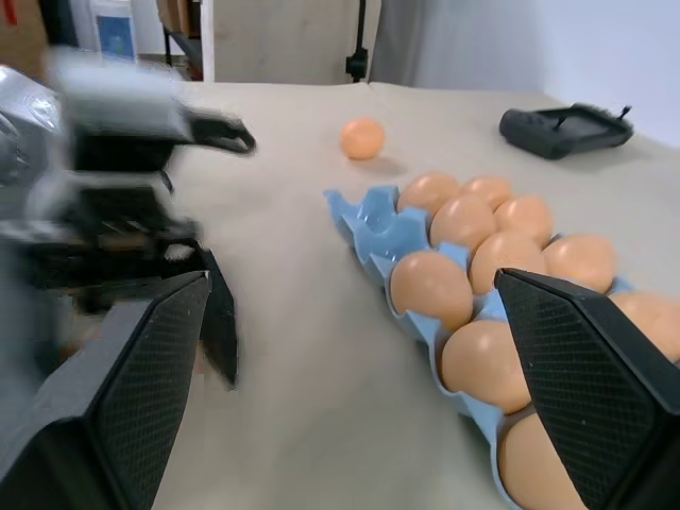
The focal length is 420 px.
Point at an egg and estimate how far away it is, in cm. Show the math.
Pixel: (428, 284)
Endpoints: (392, 273), (472, 301)
Apparent size = √((472 - 392)² + (301 - 273)²) = 85 px
True size ≈ 4.4 cm
Depth = focal length × true size / apparent size = 420 × 4.4 / 85 = 21.7 cm
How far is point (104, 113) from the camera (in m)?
0.16
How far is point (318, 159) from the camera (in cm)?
44.0
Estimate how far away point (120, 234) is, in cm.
18.9
